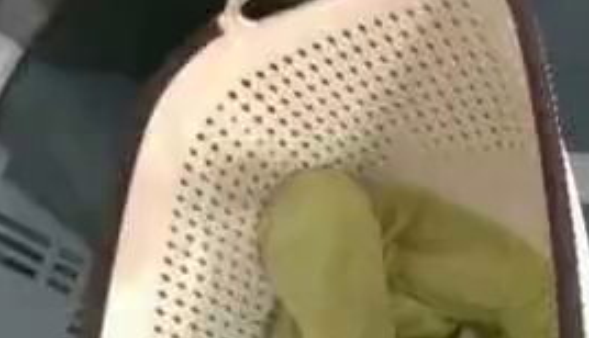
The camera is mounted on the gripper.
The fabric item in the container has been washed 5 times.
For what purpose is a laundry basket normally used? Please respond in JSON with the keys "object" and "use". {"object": "laundry basket", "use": "holding and carrying clothes or other laundry"}
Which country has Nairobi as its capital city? Kenya
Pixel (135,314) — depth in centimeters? Around 48.7 centimetres.
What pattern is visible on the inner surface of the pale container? The inner surface is covered with rows of small, dark, evenly spaced dots.
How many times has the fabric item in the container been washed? The fabric item has been washed 5 times.
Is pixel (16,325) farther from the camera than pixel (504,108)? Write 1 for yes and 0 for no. 1
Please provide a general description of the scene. The view looks down into a pale container with a dark brown rim and a dotted inner surface. A crumpled yellow-green piece of fabric lies inside it. The surroundings are dark and grey, with a slotted grey object at the left edge.
